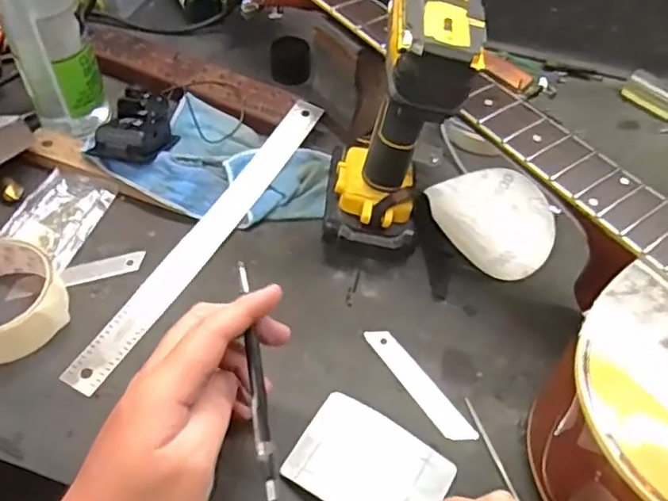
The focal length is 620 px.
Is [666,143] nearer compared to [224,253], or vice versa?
[224,253]

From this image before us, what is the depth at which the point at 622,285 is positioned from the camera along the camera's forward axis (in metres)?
0.37

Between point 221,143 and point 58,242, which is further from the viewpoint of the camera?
point 221,143

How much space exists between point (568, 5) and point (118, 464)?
62.4 cm

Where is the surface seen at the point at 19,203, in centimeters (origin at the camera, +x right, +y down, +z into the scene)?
(-26.7, -4.0, 52.3)

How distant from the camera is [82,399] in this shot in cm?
42.3

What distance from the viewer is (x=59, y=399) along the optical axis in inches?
16.58

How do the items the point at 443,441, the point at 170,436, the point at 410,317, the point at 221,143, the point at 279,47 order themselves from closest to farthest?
the point at 170,436, the point at 443,441, the point at 410,317, the point at 221,143, the point at 279,47

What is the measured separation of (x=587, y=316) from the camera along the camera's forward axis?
355mm

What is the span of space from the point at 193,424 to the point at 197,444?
1.2 cm

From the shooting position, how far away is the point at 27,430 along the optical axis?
408 millimetres

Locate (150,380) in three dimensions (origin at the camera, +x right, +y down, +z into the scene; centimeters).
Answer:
(-9.9, 7.0, 33.4)

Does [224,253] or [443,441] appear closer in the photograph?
[443,441]

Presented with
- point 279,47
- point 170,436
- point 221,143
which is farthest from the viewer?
point 279,47

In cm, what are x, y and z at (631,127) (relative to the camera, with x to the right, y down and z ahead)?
(30.9, -12.9, 64.2)

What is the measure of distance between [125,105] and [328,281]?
0.25 m

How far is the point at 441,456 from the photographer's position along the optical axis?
404mm

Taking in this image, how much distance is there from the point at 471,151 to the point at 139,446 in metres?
0.42

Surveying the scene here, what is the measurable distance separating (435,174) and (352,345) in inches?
7.84

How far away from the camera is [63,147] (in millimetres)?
559

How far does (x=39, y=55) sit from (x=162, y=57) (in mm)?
139

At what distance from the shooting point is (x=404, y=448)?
40.6 centimetres

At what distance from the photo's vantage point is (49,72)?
0.52 m
